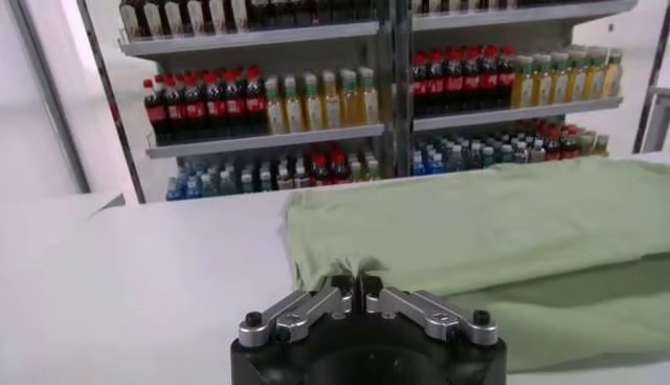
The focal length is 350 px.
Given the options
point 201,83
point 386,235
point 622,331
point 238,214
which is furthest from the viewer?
point 201,83

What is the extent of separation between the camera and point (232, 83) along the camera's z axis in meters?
1.255

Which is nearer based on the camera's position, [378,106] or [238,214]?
[238,214]

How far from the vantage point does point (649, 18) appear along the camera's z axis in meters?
1.322

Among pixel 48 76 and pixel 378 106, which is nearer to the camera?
pixel 378 106

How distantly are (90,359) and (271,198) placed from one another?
29.9cm

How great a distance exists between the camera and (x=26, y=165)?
74.36 inches

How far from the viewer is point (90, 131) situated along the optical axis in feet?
6.188

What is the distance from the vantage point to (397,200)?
478 millimetres

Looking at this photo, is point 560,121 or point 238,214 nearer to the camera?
point 238,214

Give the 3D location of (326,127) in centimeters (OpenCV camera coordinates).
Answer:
(-3.5, -27.4, 133.7)

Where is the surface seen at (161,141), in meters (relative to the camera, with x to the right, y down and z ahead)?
(-0.652, -0.212, 1.293)

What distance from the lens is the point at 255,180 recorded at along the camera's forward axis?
1.426m

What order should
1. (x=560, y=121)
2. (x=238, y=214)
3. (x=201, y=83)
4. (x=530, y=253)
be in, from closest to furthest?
(x=530, y=253), (x=238, y=214), (x=201, y=83), (x=560, y=121)

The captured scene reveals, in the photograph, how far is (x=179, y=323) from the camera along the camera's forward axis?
0.293 meters

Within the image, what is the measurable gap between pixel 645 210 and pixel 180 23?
4.398 ft

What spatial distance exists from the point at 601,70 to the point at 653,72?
0.512ft

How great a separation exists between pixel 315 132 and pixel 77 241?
0.953 metres

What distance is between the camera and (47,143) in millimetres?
1859

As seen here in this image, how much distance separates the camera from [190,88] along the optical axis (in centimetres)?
124.0

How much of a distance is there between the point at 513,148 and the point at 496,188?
112.5 cm

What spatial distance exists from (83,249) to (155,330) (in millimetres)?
210

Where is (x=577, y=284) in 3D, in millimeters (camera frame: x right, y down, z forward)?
(212, 75, 300)
